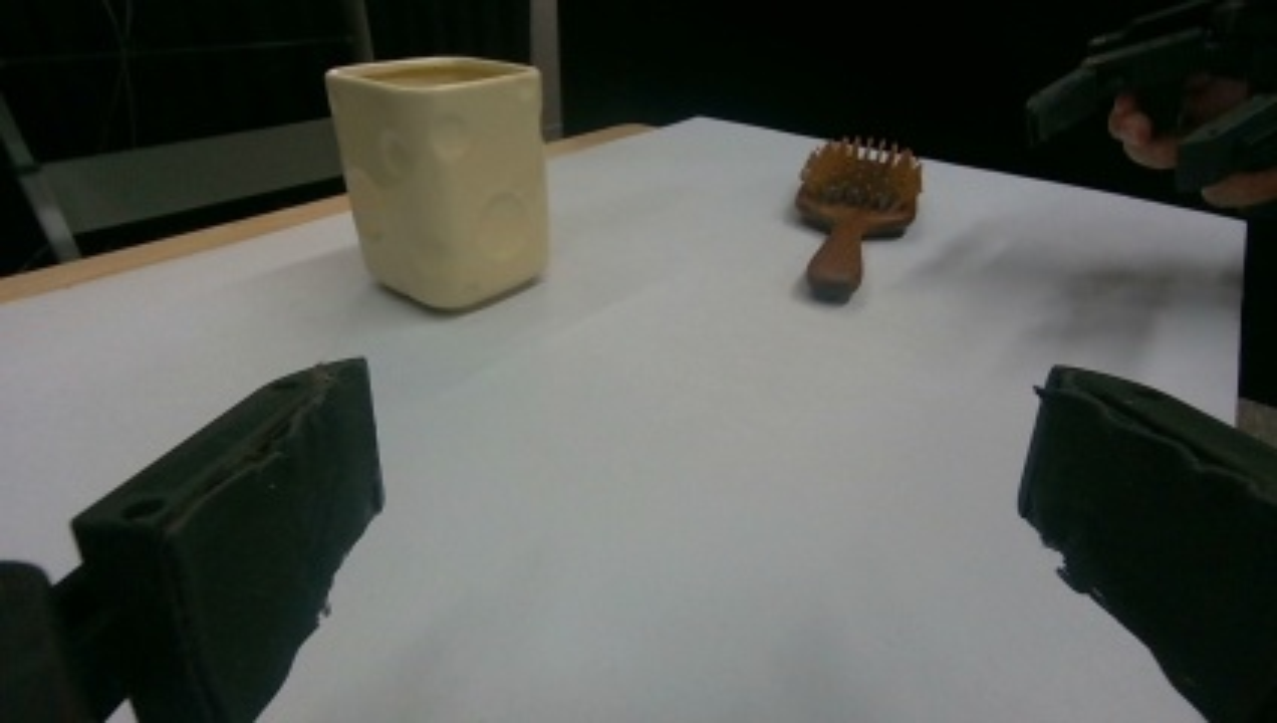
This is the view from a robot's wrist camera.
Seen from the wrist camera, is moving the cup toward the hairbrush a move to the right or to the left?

right

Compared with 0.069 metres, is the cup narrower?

no

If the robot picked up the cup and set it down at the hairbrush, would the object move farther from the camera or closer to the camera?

farther

